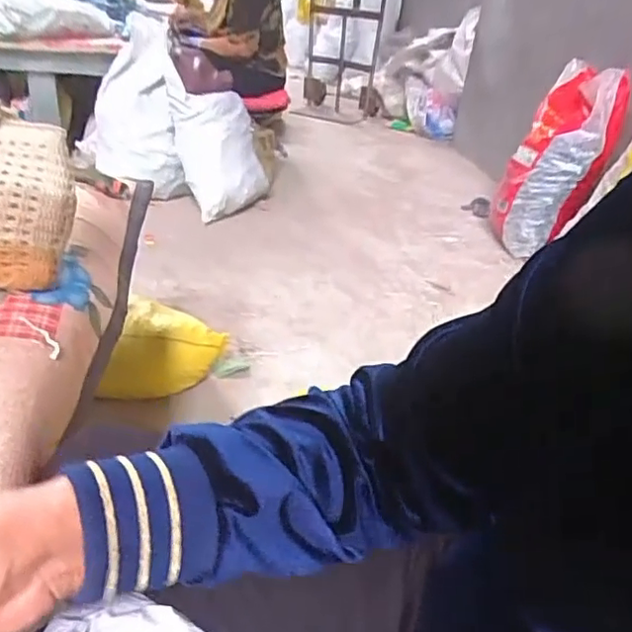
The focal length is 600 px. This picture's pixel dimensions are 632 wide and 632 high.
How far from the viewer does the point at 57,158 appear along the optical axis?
1.958 ft

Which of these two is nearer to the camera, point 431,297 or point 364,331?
point 364,331

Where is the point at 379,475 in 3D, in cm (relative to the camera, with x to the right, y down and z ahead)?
(3.6, 9.0, 33.0)

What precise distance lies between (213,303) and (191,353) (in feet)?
1.416

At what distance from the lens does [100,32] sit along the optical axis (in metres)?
2.408

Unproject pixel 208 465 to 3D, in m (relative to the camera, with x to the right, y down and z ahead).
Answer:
(-0.055, 0.076, 0.296)

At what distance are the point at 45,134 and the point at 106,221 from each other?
0.247 meters

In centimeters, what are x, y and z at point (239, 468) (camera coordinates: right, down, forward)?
(-3.9, 7.9, 29.9)

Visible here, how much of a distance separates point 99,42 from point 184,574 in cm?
252.0

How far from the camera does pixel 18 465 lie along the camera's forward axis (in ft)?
1.323

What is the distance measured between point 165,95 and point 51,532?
207.1cm

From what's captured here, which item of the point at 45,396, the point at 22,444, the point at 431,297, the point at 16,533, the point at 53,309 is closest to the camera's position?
the point at 16,533

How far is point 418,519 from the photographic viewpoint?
33.1 centimetres

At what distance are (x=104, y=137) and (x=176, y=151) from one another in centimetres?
26.6

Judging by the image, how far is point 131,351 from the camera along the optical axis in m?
1.271

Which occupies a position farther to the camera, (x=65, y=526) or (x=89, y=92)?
(x=89, y=92)

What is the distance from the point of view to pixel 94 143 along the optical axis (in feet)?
7.735

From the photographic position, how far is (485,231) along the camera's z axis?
2.545m

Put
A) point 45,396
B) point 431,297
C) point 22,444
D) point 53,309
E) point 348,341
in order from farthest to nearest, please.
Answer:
1. point 431,297
2. point 348,341
3. point 53,309
4. point 45,396
5. point 22,444

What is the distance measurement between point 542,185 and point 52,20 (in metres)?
1.766

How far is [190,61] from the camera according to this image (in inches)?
84.40

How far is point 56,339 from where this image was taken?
1.800 feet

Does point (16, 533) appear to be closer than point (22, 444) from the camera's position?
Yes
